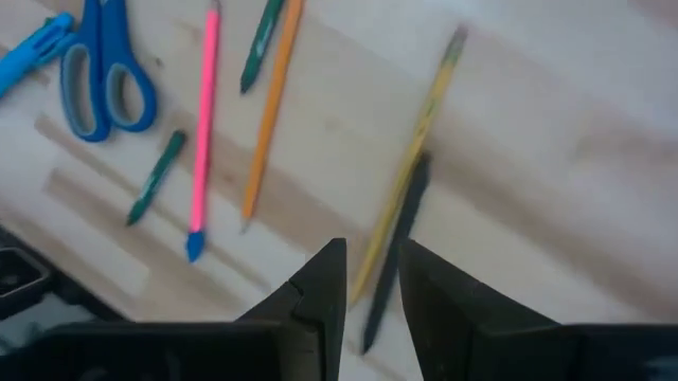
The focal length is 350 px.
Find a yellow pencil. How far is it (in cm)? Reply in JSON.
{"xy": [436, 93], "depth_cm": 20.3}
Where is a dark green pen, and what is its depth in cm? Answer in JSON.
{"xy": [175, 144], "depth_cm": 23.9}
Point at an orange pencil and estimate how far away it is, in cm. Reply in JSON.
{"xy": [292, 16], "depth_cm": 20.8}
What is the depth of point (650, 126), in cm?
18.5
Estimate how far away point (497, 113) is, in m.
0.199
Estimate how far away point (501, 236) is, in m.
0.212
